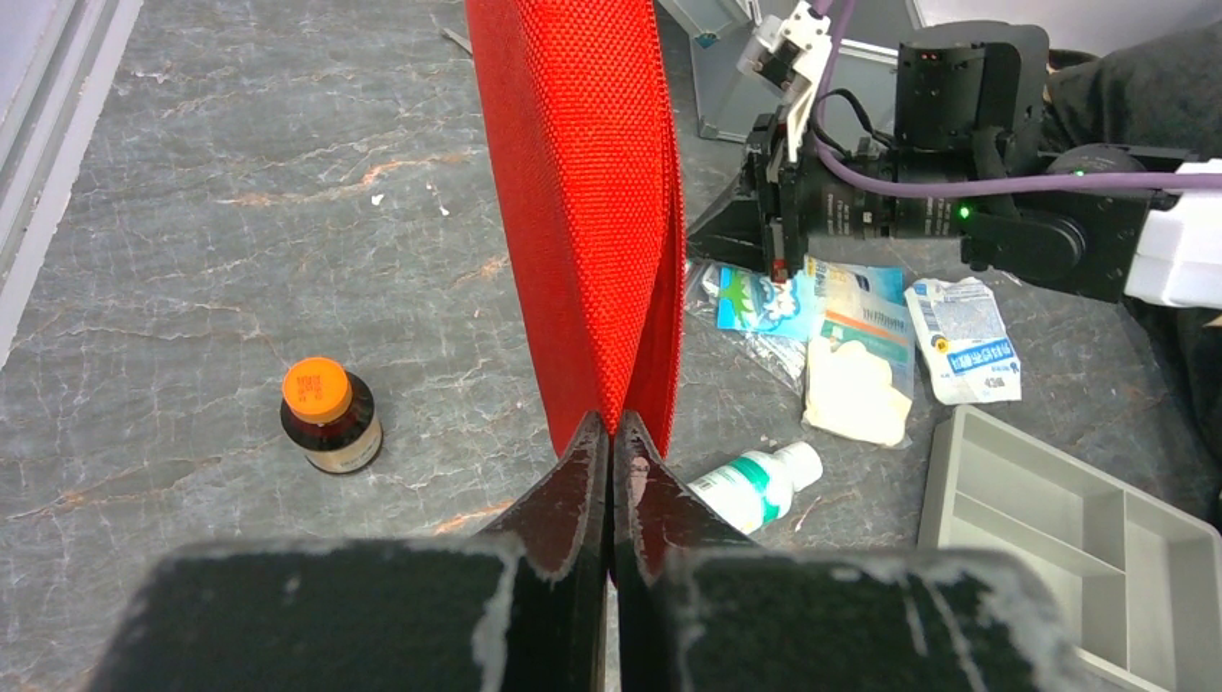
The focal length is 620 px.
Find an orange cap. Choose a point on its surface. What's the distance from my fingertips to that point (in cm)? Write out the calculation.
Where the fingertips would meet: at (612, 426), depth ≈ 14.9 cm
Orange cap: at (316, 388), depth ≈ 28.9 cm
Forward = object depth - fingertip depth = 28.9 - 14.9 = 14.0 cm
Right of the fingertips ≈ -14.0 cm
Down from the fingertips ≈ 0.0 cm
Straight-line distance = sqrt(forward^2 + right^2 + down^2) = sqrt(14.0^2 + (-14.0)^2 + 0.0^2) = 19.8 cm
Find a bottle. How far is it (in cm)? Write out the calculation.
Position in the image: (748, 489)
Opposite edges: (745, 455), (779, 517)
Size in pixels = sqrt((779 - 745)^2 + (517 - 455)^2) = 71 px
True size ≈ 4.3 cm
Depth = focal length * true size / size in pixels = 620 * 4.3 / 71 = 37.5 cm
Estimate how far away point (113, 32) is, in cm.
44.8
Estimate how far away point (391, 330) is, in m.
0.411
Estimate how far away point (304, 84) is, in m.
0.471
